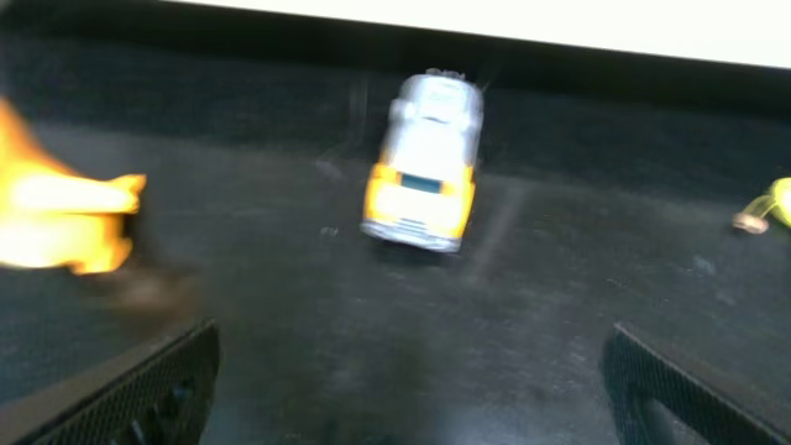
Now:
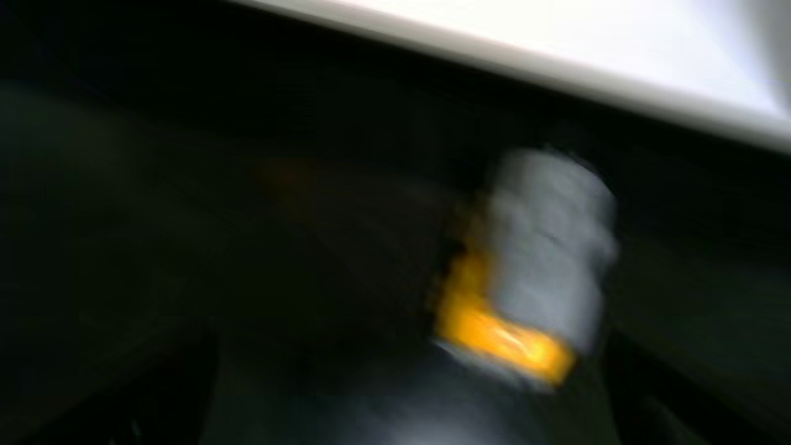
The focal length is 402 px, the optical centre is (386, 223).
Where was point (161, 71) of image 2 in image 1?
[163, 82]
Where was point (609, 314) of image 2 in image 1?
[520, 214]
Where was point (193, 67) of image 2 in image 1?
[187, 78]
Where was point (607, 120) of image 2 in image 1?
[508, 86]
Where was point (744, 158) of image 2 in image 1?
[623, 103]
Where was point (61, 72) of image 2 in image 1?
[90, 89]
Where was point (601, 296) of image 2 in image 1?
[512, 202]
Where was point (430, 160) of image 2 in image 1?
[368, 121]
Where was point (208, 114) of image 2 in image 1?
[198, 106]
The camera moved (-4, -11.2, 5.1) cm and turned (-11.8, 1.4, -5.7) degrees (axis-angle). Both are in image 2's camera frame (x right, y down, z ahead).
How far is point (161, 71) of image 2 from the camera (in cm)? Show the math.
Same point in image 1: (163, 82)
Lens distortion: small
With the camera's turn undone = (163, 82) rotated by (11.8, -1.4, 5.7) degrees = (146, -49)
Shift in y = -49 - 71 = -120 px
Pixels from centre = -49 - 223 = -272 px
Depth = (focal length × move down - pixels from centre × move ahead) / shift = (402 × (-11.2) - (-272) × 5.1) / (-120) = (-4502.4 - (-1387.2)) / (-120) = -3115.2 / (-120) = 26.0 cm
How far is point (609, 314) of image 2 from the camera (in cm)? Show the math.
Same point in image 1: (520, 214)
Lens distortion: small
With the camera's turn undone = (520, 214) rotated by (11.8, -1.4, 5.7) degrees = (516, 143)
Shift in y = 143 - 314 = -171 px
Pixels from centre = 143 - 223 = -80 px
Depth = (focal length × move down - pixels from centre × move ahead) / shift = (402 × (-11.2) - (-80) × 5.1) / (-171) = (-4502.4 - (-408)) / (-171) = -4094.4 / (-171) = 23.9 cm
